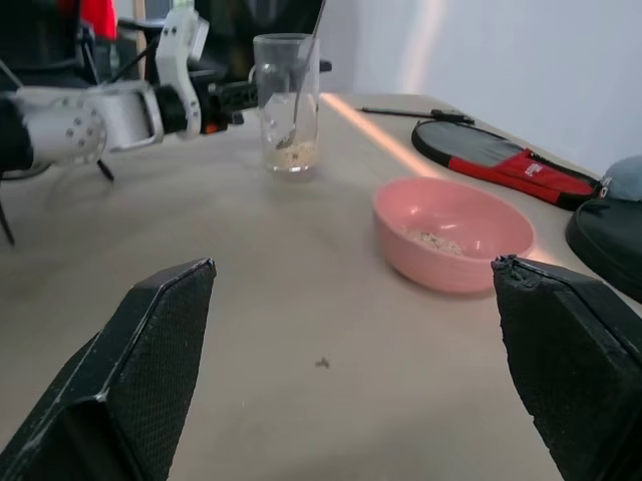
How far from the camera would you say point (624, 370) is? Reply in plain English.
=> Along the camera's viewing axis, point (624, 370) is 2.3 inches out.
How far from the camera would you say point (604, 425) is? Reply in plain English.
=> Along the camera's viewing axis, point (604, 425) is 2.4 inches out.
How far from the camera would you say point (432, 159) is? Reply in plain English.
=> Along the camera's viewing axis, point (432, 159) is 23.1 inches out.
